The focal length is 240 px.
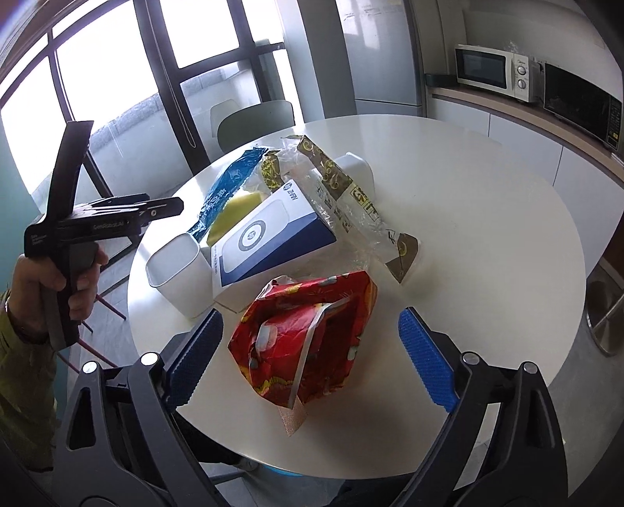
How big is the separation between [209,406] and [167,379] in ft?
0.398

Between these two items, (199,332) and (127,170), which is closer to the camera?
(199,332)

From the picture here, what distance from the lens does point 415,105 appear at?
1.023 metres

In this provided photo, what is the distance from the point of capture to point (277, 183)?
0.250 meters

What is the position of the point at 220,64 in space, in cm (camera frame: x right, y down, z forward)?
(-67.2, -137.0, 132.9)

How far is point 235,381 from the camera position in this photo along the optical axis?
6.40 inches

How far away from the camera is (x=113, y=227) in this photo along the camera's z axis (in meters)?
0.142

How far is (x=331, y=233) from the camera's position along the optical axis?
18.9 cm

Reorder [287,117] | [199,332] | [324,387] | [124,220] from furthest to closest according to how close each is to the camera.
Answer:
[287,117]
[124,220]
[324,387]
[199,332]

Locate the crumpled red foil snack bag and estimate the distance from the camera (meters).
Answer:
[308,343], 0.112 meters

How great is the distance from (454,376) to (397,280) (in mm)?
133

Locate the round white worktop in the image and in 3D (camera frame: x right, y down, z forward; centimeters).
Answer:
(488, 218), at (21.0, -3.3, 22.7)

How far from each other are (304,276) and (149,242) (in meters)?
0.303

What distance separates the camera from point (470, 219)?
0.233 m

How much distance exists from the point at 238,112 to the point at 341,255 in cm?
123.8

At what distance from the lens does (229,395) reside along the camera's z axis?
0.154m

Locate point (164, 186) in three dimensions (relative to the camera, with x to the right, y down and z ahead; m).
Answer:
(-1.398, -0.577, 1.951)

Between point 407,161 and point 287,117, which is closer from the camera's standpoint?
point 407,161

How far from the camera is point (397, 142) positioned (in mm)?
425
